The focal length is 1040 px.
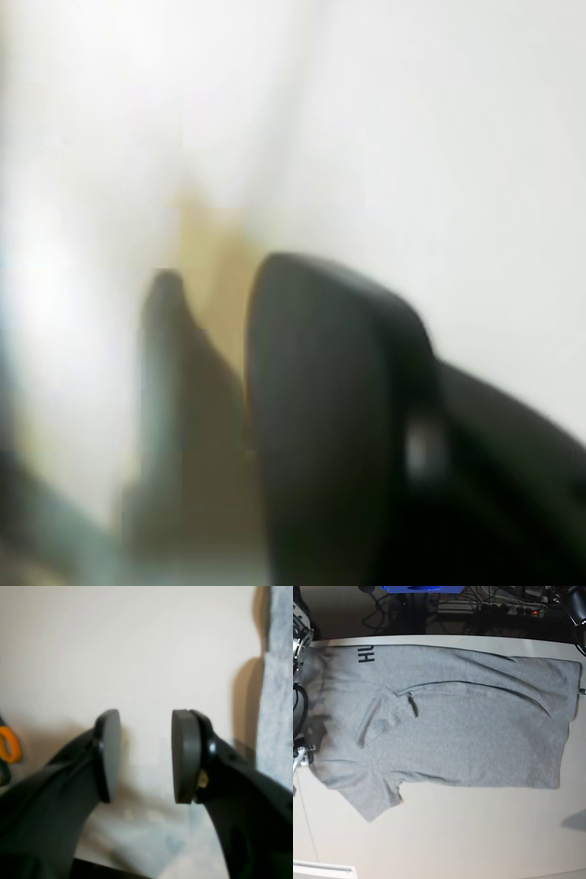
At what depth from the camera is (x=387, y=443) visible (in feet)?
0.28

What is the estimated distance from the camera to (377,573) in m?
0.09

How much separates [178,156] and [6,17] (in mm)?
30

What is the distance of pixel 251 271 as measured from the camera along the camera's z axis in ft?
0.51

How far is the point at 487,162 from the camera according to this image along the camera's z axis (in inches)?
6.55

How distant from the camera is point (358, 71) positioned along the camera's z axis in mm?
159

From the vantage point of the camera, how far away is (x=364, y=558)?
86 mm

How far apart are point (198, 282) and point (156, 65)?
0.101 ft

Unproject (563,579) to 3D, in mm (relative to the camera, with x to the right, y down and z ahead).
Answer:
(17, 19, 72)

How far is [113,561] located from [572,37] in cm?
10.0

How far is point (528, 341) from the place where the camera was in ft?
0.56

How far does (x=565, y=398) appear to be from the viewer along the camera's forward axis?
175 mm

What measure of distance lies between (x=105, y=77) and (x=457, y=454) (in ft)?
0.28

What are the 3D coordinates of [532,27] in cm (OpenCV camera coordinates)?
(3.1, -3.7, 16.6)

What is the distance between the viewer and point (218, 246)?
0.506ft

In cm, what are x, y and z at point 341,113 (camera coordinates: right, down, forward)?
(0.6, -2.5, 15.8)
